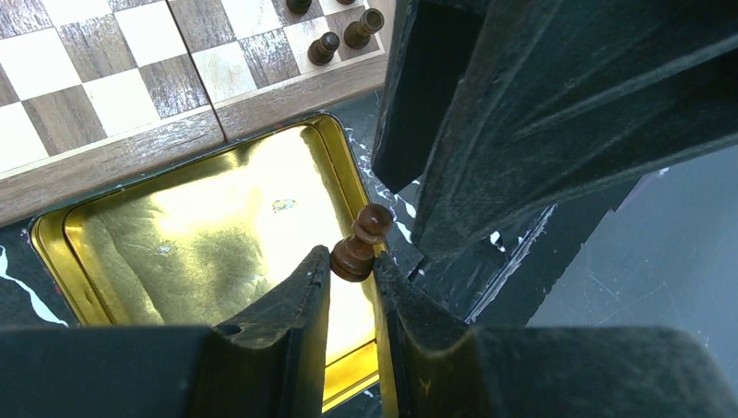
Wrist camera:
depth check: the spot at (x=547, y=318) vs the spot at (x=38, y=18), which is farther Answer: The spot at (x=547, y=318)
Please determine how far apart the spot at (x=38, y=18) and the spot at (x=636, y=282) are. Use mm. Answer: Around 531 mm
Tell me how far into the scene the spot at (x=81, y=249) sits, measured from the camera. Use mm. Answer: Around 228 mm
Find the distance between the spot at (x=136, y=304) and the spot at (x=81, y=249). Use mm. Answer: Around 45 mm
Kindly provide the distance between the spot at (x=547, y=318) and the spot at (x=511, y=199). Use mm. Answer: Around 327 mm
